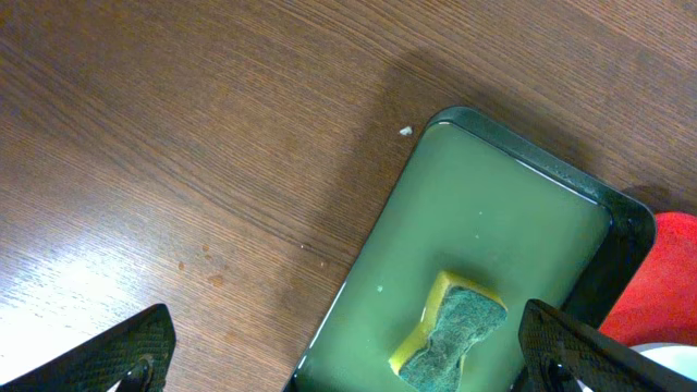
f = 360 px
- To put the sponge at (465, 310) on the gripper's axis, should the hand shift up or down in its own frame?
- down
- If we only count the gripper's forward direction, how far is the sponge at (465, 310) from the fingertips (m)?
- 0.132 m
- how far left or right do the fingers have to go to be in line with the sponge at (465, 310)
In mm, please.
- 88 mm right
